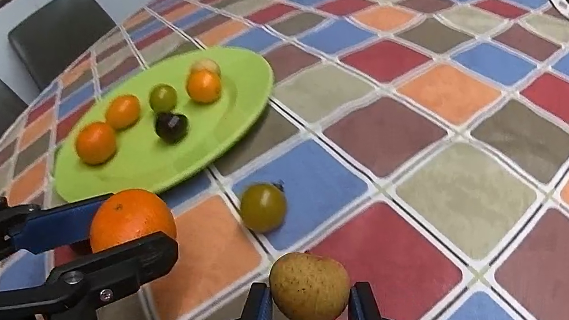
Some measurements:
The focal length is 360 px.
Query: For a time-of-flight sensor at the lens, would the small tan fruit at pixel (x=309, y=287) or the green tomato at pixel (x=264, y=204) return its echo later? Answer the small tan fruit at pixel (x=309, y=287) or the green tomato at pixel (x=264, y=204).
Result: The green tomato.
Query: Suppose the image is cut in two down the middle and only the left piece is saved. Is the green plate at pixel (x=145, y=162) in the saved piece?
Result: Yes.
